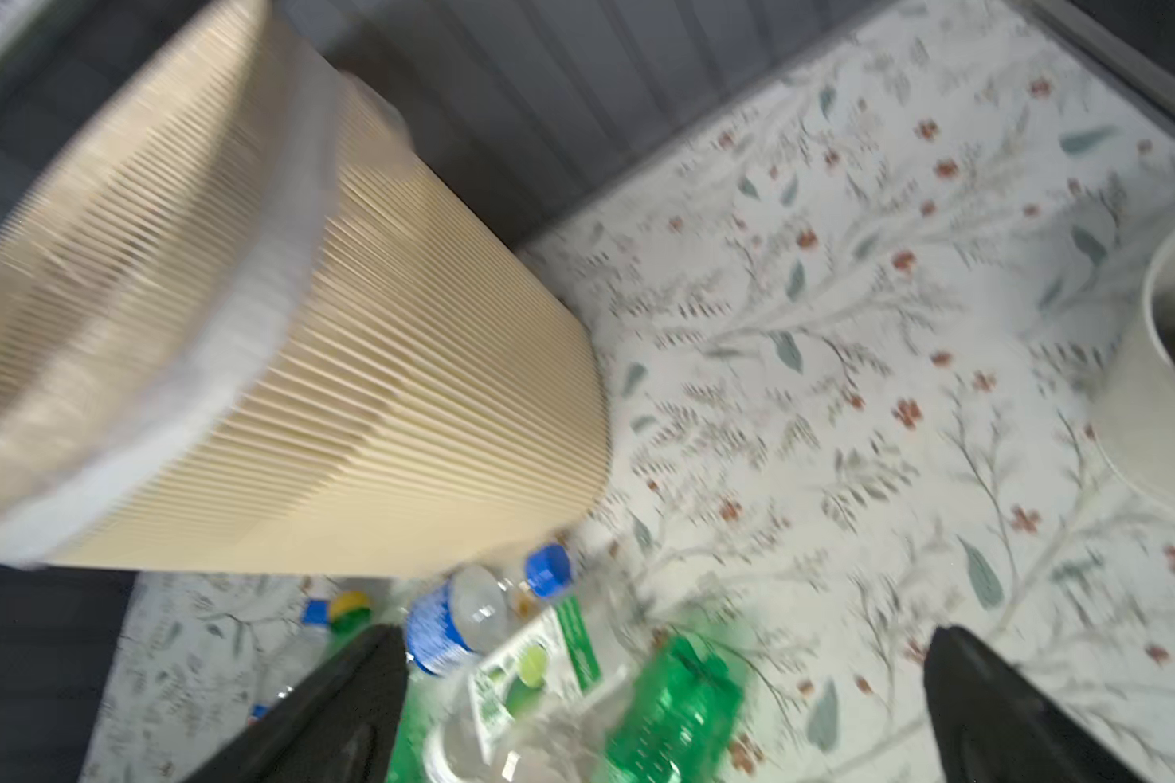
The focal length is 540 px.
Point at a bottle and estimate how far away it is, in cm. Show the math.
Pixel: (463, 618)
Edge pixels: (464, 565), (507, 639)
Span in the image = sqrt((507 - 464)**2 + (639 - 565)**2) = 86 px
True span ~ 5.5 cm
Depth = focal length * true span / span in the image = 540 * 5.5 / 86 = 34.5 cm
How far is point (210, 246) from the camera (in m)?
0.181
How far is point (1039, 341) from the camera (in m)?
0.315
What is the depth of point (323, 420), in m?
0.233
